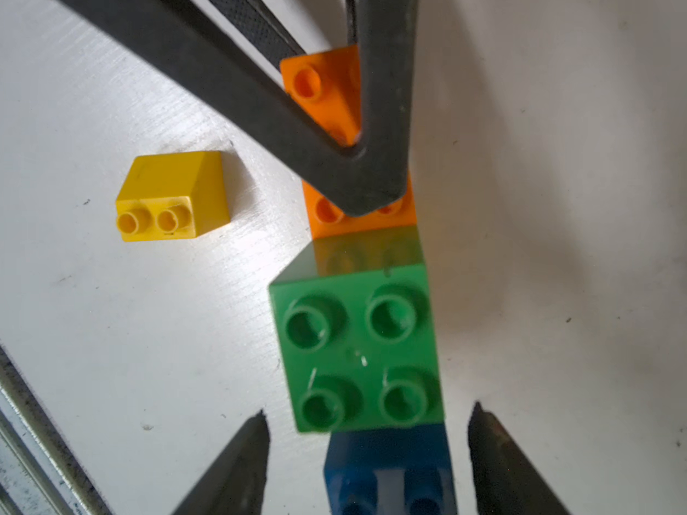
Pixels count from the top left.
### The dark blue two-stud brick at column 389, row 475: lateral and vertical shift needed to align the TCP? Reply in plain English.
0.7cm right and 0.2cm down in the end effector's frame.

### Estimate the distance from the fingertips to the green four-stud brick at column 358, row 351. Reply in plain English.
I'd put it at 3.2cm.

